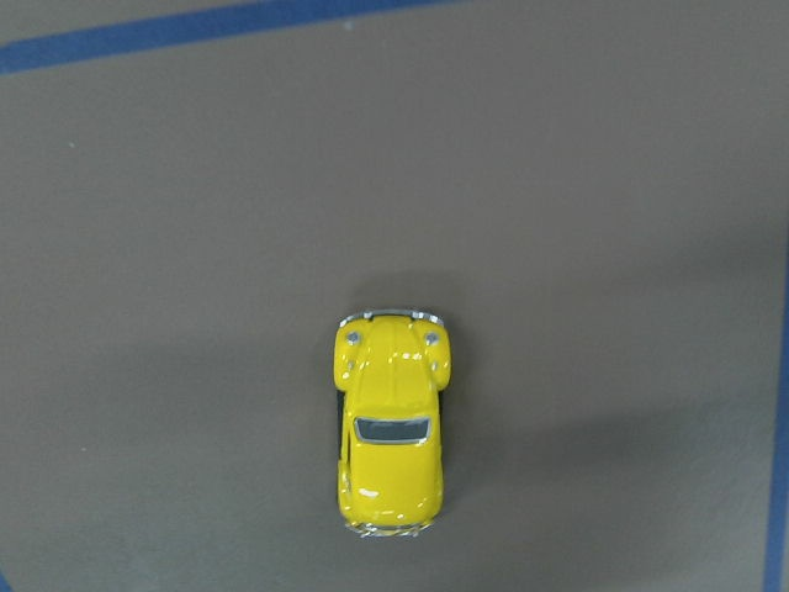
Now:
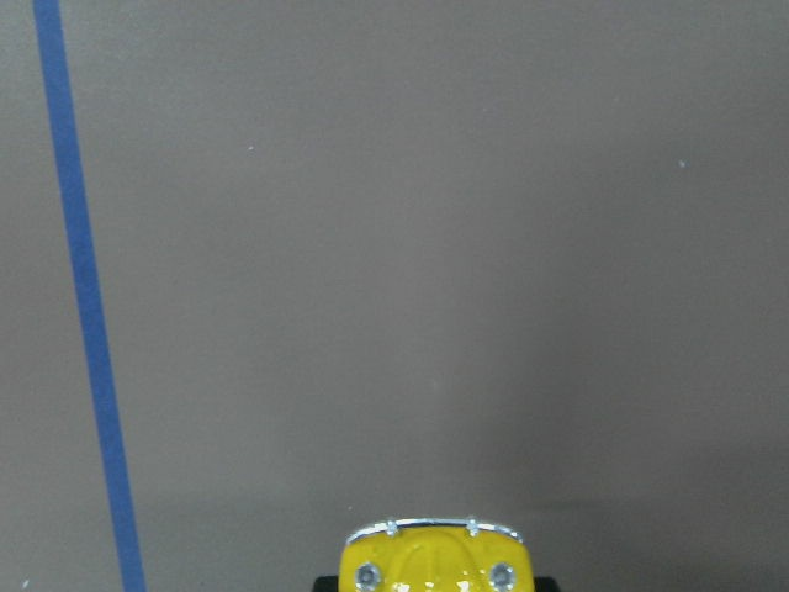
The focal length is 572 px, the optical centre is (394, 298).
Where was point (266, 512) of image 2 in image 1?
out of view
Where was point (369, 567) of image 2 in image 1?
moved
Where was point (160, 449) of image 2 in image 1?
out of view
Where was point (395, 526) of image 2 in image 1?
moved
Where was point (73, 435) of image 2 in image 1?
out of view
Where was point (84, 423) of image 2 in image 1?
out of view
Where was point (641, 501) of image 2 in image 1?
out of view
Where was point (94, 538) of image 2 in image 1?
out of view
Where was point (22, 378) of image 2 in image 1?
out of view
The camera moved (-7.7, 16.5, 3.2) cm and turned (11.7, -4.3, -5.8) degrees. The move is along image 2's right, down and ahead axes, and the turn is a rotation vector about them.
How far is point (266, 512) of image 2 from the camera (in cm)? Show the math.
Same point in image 1: out of view, so can't triangulate
Estimated depth ≈ 24.7 cm
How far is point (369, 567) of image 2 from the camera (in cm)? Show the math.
Same point in image 1: it moved, so can't triangulate
Estimated depth ≈ 13.1 cm
